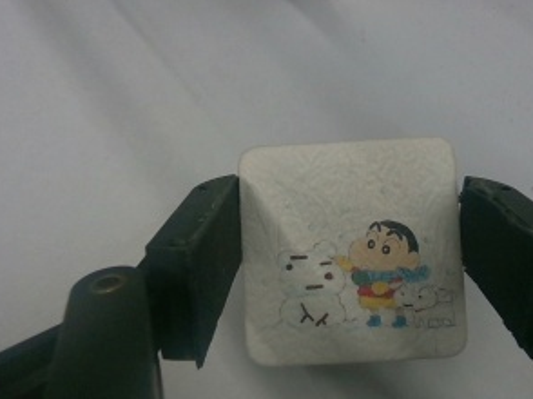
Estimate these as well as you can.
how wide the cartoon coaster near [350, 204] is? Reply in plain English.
In reality, the cartoon coaster near [350, 204] is 5cm wide.
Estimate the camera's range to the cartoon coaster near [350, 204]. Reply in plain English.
From the look of it, the cartoon coaster near [350, 204] is 9cm from the camera.
